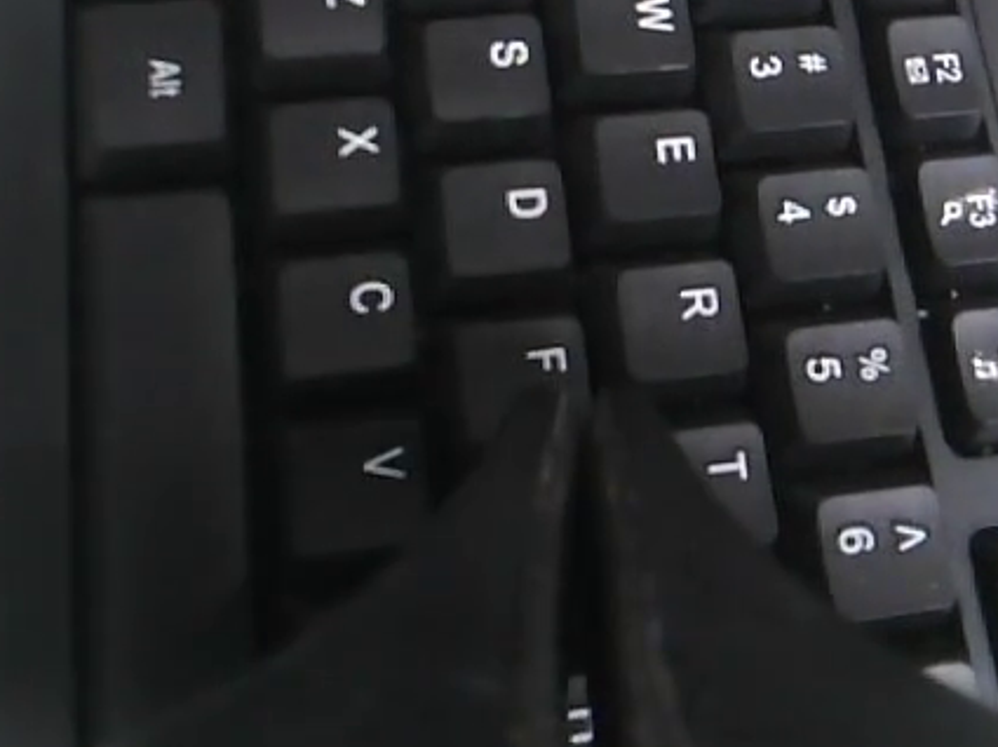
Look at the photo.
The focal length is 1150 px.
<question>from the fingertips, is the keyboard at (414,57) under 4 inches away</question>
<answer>Yes.</answer>
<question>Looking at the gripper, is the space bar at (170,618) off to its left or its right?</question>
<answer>Left.</answer>
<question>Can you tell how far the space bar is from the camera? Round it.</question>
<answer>About 5 inches.</answer>
